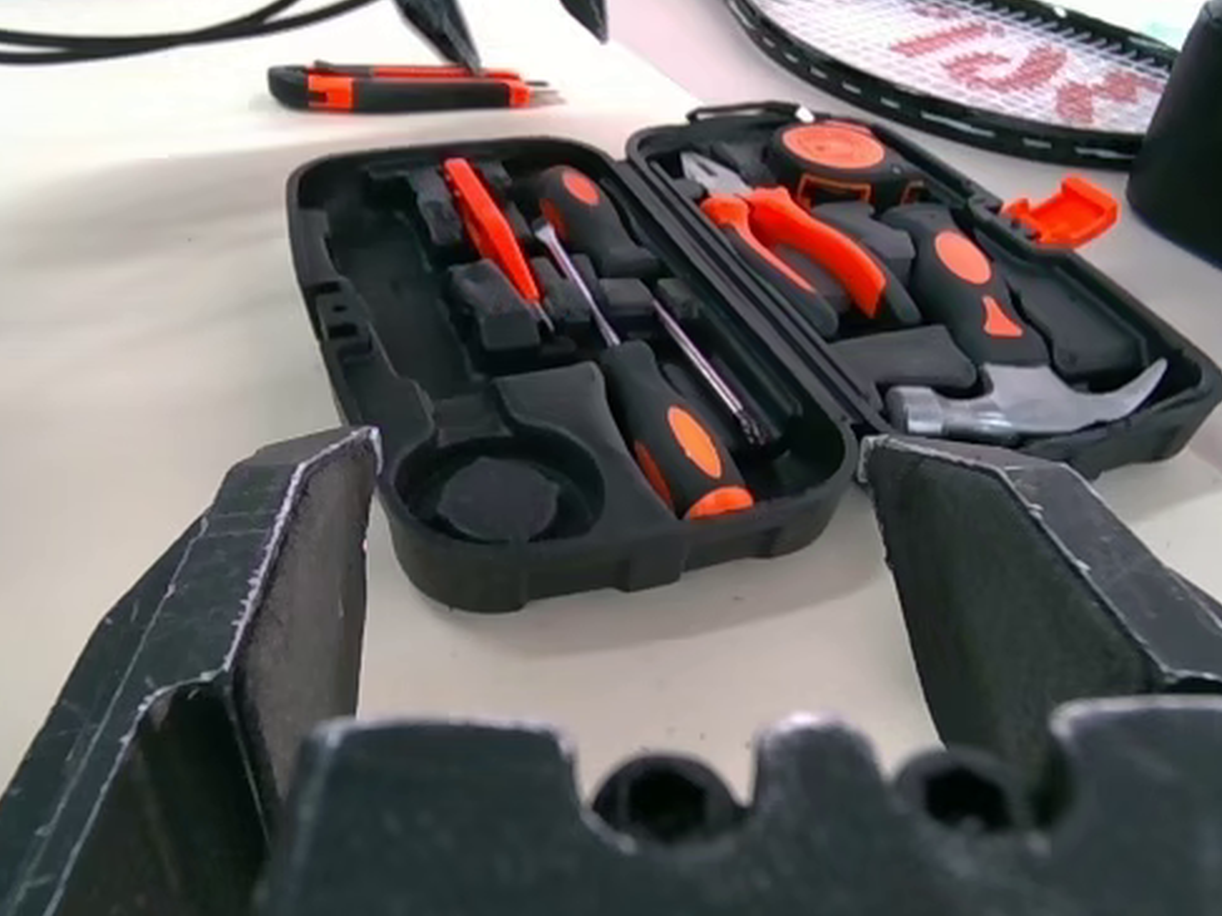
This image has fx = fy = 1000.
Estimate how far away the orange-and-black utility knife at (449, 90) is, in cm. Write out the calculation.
Actual size ≈ 15.5 cm
Edges: (269, 87), (555, 93)
Size in pixels = sqrt((555 - 269)^2 + (93 - 87)^2) = 286 px
Depth = focal length * actual size / size in pixels = 1000 * 15.5 / 286 = 54.2 cm
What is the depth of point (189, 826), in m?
0.06
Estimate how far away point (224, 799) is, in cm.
6.3
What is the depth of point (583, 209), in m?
0.39
